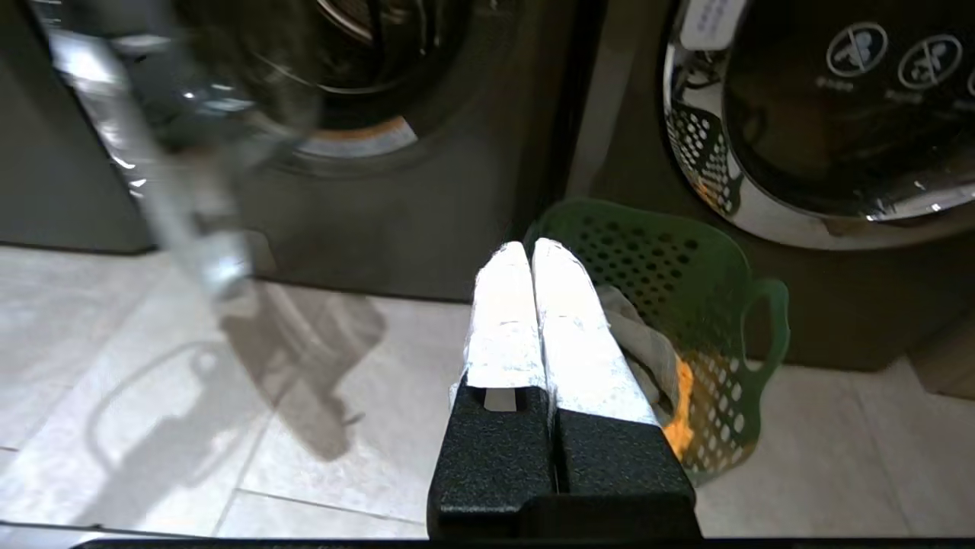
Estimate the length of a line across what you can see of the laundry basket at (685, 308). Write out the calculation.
Actual size ≈ 33.2 cm
Endpoints: (611, 203), (759, 413)
Size in pixels = √((759 − 611)² + (413 − 203)²) = 257 px
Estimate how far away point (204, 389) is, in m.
0.815
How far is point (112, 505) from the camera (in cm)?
68.6
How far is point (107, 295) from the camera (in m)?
0.938
